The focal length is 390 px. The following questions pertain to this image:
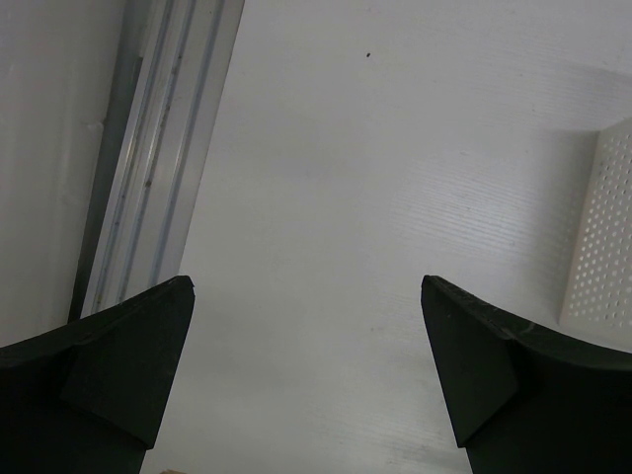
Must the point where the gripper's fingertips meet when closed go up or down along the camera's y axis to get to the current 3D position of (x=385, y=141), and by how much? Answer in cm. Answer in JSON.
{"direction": "up", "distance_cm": 11.5}

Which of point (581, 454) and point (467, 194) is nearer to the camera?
point (581, 454)

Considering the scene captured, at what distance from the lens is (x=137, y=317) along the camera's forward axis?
0.11 meters

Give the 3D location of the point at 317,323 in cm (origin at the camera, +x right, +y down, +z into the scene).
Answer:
(-0.1, 7.9, 37.7)

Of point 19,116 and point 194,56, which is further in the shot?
point 194,56

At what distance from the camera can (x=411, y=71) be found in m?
0.38

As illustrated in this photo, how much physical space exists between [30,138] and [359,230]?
31.3 centimetres

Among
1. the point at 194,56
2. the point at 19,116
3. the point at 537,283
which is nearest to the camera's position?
the point at 19,116

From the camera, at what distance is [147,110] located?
0.41 metres

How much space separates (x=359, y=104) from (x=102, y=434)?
0.36 meters

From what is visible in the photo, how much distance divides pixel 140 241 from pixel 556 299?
0.42m

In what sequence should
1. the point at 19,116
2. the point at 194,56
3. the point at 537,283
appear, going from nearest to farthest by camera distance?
the point at 19,116, the point at 537,283, the point at 194,56

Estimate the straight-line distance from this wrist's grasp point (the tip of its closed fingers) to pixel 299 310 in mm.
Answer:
234

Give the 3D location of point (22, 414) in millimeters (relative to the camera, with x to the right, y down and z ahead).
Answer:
(-51, 30, 66)

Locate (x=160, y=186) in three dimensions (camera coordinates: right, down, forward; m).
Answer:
(-0.164, -0.058, 0.398)

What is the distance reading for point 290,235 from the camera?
1.247 feet

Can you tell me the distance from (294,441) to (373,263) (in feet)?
0.62

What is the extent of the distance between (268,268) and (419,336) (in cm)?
16.1

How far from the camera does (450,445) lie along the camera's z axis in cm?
37.0

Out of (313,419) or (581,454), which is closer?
(581,454)

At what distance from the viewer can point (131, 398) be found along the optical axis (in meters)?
0.10

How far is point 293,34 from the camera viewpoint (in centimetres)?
38.5

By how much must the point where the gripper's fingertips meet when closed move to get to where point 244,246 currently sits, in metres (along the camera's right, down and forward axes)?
(-0.067, -0.012, 0.231)

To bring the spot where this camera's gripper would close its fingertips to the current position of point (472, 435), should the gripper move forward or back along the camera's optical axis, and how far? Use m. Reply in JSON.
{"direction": "back", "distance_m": 0.047}

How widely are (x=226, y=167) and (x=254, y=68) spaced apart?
10.3cm

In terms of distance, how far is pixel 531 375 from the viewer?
0.240ft

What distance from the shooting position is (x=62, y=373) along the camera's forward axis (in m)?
0.08
